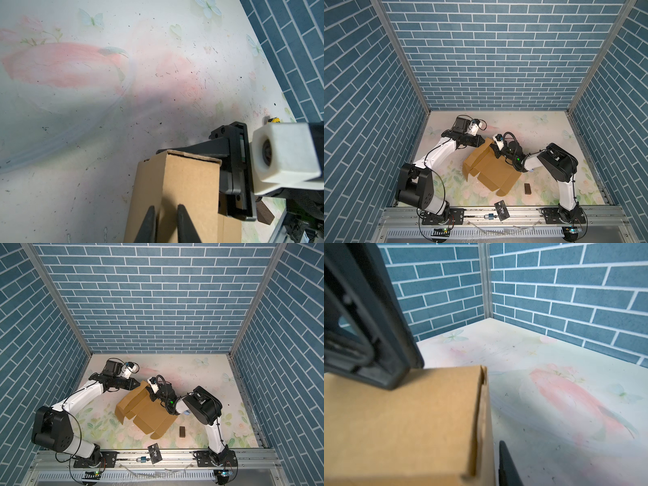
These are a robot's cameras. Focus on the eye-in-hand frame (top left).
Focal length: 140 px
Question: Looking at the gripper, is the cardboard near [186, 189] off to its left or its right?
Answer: right

